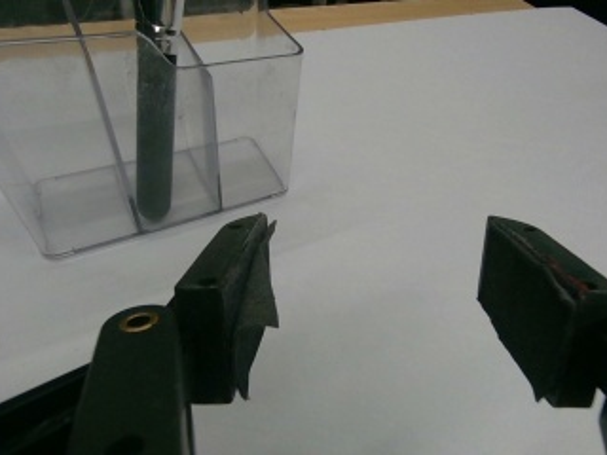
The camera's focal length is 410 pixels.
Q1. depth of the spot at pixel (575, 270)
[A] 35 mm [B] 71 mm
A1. [B]

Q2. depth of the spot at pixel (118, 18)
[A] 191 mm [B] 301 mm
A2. [A]

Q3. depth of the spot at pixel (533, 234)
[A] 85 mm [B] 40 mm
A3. [A]

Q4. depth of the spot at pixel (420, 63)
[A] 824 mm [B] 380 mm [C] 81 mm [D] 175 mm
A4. [B]

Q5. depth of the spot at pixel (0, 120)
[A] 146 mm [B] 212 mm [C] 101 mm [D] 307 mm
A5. [A]

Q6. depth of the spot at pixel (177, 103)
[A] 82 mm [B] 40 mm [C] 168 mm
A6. [C]

